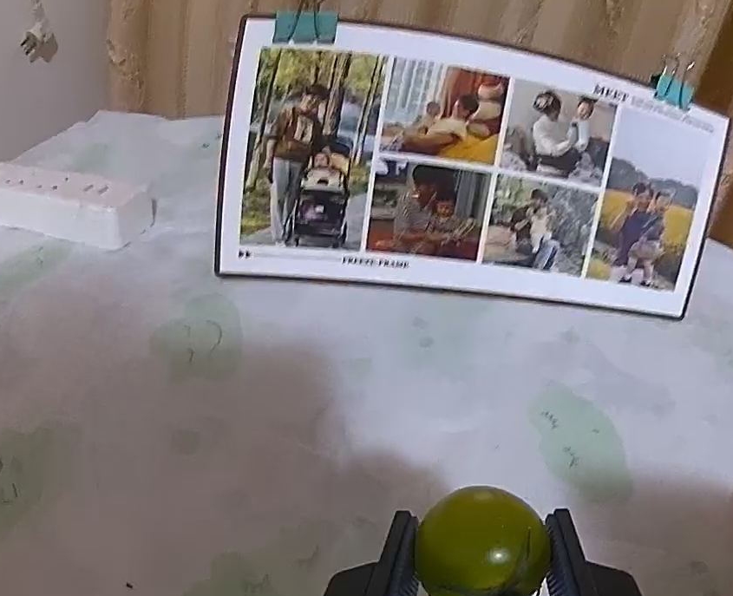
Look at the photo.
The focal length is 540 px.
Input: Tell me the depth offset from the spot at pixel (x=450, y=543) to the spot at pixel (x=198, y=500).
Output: 81 millimeters.
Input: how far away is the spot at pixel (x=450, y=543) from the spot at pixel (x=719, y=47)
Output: 824 millimeters.
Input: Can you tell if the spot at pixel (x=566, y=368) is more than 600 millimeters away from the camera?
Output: Nope.
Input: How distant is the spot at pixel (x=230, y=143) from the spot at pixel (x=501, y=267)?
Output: 167 millimeters.
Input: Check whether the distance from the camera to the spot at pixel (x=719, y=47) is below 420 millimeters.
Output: Nope.
